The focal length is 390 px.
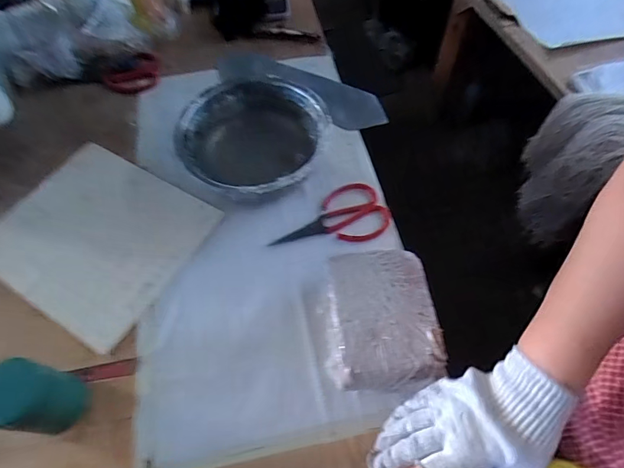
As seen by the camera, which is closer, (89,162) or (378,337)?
(378,337)

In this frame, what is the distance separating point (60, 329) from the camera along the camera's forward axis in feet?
1.63

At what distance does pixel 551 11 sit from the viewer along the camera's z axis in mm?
1101

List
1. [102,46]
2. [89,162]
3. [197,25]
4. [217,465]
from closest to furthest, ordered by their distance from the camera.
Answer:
1. [217,465]
2. [89,162]
3. [102,46]
4. [197,25]

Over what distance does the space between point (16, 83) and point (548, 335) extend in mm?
912

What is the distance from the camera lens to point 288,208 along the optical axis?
1.953 feet

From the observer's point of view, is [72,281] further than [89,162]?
No

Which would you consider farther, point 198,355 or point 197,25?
point 197,25

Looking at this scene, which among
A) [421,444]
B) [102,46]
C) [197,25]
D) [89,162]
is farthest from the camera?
[197,25]

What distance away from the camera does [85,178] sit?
621mm

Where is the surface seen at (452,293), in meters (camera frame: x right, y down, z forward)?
(0.519, 0.219, 1.436)

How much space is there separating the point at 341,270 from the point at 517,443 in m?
0.24

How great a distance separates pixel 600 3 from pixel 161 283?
4.454ft

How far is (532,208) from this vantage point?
1.06 metres

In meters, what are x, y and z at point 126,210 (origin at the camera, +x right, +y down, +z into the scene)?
(-0.285, -0.037, 0.598)

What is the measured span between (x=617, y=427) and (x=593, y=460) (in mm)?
73

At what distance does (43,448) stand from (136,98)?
0.58m

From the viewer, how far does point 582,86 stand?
875 mm

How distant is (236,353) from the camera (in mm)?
470

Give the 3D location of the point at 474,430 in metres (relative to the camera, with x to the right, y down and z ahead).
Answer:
(0.137, 0.166, 0.327)

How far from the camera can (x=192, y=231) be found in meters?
0.56

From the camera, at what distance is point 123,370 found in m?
0.47

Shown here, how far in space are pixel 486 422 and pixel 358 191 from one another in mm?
360
